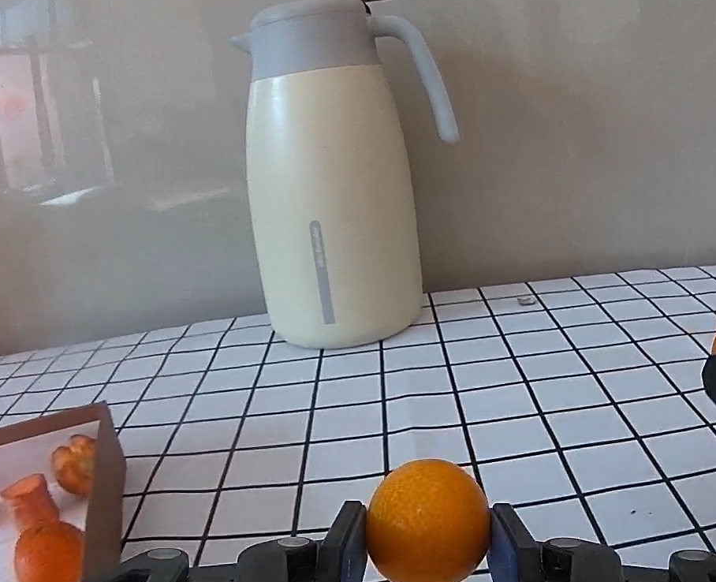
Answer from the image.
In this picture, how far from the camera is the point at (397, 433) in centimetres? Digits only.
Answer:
33.9
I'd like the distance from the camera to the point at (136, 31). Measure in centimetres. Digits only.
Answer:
51.9
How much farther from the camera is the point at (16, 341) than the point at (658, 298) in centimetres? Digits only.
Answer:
13.7
